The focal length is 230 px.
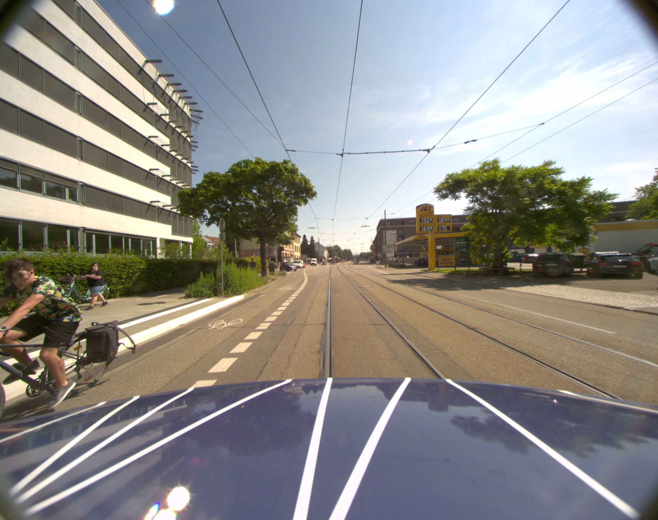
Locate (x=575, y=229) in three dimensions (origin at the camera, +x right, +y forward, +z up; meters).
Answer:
(16.00, 15.09, 2.14)

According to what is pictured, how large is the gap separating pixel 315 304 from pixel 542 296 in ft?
31.0

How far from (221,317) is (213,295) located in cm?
303

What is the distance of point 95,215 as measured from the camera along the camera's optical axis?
658 inches

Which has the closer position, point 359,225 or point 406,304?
point 406,304

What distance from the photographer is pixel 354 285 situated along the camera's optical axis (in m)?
15.2

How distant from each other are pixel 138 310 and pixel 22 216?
39.9 ft

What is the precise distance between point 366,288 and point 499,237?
42.6 feet

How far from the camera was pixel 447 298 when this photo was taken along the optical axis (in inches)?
374

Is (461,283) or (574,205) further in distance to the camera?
(574,205)

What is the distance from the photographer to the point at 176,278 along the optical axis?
44.4 ft

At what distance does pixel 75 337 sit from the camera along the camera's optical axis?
2.70 meters

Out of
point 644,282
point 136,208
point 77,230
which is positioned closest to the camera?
point 644,282

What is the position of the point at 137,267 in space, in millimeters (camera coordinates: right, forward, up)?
(-8982, 10742, -244)

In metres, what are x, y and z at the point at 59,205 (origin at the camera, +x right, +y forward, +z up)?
(-17.01, 14.54, 3.56)

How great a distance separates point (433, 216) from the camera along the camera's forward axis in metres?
27.4

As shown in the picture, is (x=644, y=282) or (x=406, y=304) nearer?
(x=406, y=304)

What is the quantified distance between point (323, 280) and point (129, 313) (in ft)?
43.1

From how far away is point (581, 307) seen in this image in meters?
7.65

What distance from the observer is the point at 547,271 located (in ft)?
48.7

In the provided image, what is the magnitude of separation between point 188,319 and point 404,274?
21.2m

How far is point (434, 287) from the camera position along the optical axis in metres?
13.0

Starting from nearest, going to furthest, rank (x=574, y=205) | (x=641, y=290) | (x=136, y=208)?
(x=641, y=290) → (x=574, y=205) → (x=136, y=208)
